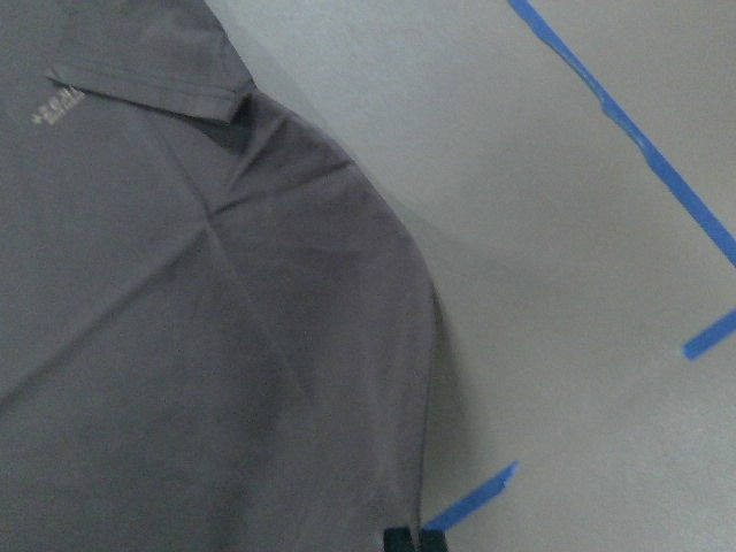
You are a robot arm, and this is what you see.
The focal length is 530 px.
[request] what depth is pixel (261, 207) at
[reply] Approximately 13.2 in.
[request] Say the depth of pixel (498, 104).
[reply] It's roughly 13.9 in from the lens.
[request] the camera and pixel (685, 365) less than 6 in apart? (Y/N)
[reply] N
